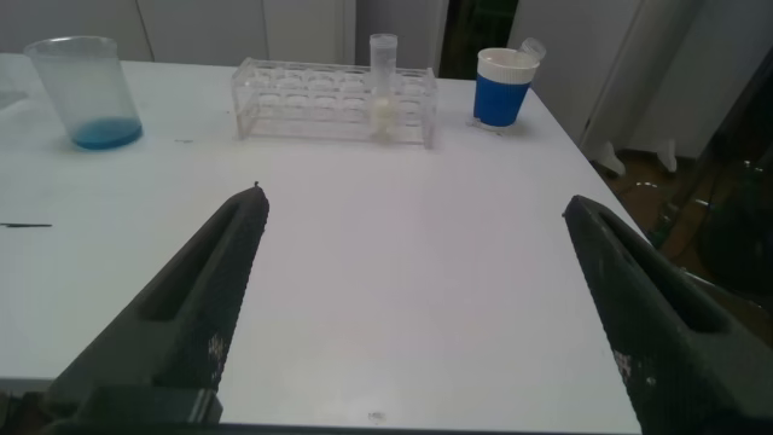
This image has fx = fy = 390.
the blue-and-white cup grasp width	7 cm.
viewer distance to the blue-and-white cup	52 cm.
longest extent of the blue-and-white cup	10 cm.
